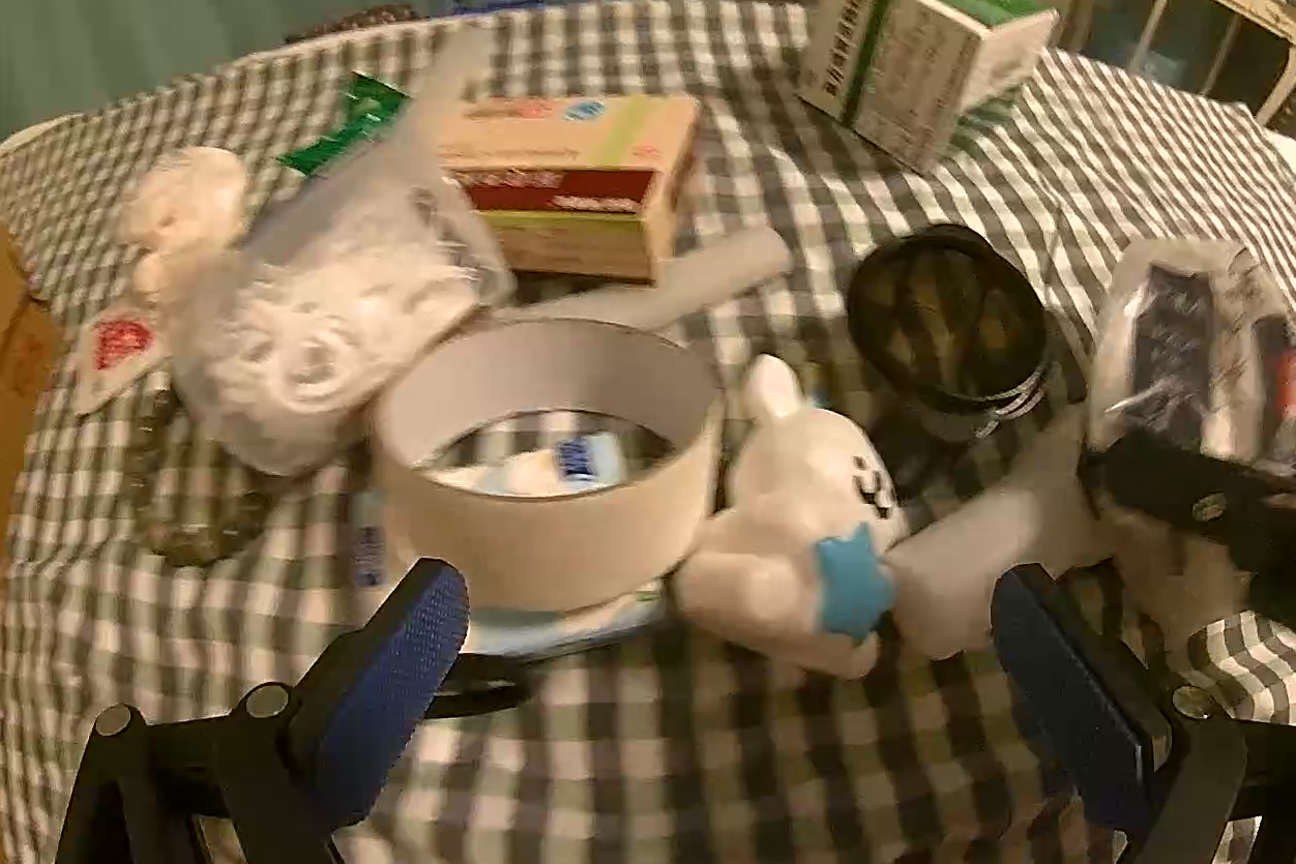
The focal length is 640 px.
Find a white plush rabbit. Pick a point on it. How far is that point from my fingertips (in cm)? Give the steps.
Where the fingertips would meet: at (727, 549), depth ≈ 13.1 cm
White plush rabbit: at (784, 574), depth ≈ 13.3 cm
Ahead = object depth - fingertip depth = 13.3 - 13.1 = 0.2 cm
Right of the fingertips ≈ 1.2 cm
Down from the fingertips ≈ 0.7 cm
Distance = √(ahead² + right² + down²) = √(0.2² + 1.2² + 0.7²) = 1.4 cm
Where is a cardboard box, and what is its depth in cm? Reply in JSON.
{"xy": [916, 37], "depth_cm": 21.0}
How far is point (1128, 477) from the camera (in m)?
0.125
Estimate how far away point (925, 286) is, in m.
0.165
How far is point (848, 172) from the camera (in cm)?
24.8
